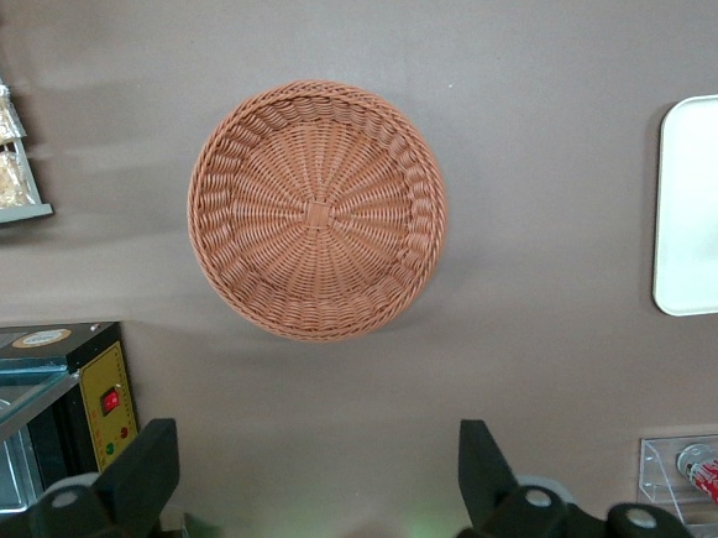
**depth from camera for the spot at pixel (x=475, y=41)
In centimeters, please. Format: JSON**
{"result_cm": 54.8}

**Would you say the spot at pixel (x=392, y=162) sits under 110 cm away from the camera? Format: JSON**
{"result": true}

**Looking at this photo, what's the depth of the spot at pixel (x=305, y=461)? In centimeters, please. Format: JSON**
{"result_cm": 67.1}

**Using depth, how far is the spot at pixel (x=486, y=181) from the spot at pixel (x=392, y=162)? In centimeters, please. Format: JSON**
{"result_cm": 11.8}

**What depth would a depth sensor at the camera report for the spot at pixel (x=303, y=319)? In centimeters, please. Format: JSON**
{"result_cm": 58.7}

